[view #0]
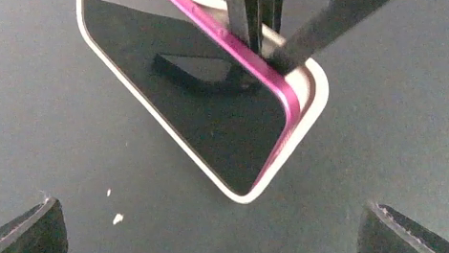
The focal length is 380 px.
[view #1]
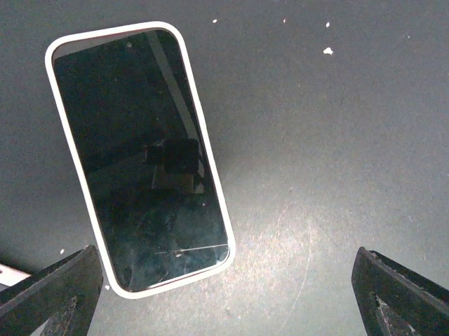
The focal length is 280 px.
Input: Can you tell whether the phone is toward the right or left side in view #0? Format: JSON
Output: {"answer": "left"}
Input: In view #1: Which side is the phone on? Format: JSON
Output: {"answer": "left"}
